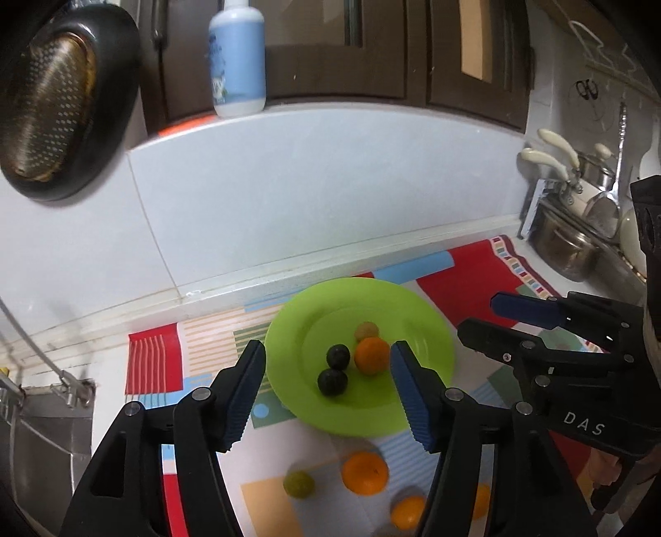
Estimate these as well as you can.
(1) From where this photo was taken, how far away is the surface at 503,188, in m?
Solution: 0.397 m
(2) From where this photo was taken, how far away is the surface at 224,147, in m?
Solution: 0.214 m
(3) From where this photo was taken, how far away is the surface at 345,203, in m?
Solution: 0.308 m
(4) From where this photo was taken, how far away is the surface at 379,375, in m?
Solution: 0.258 m
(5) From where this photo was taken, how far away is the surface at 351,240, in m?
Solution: 0.350 m
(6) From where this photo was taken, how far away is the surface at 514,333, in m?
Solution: 0.101 m
